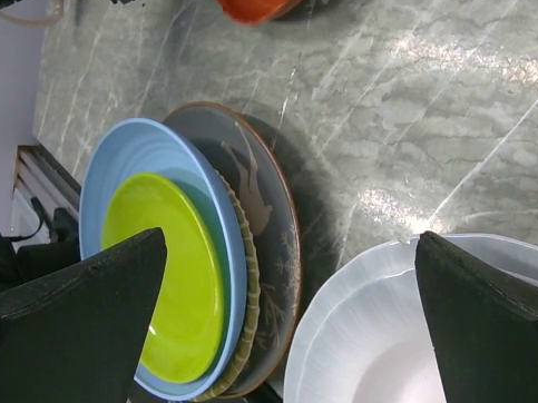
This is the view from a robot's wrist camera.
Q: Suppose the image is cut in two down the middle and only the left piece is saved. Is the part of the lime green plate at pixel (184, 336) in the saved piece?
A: yes
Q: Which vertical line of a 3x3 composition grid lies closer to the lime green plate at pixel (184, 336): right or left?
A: left
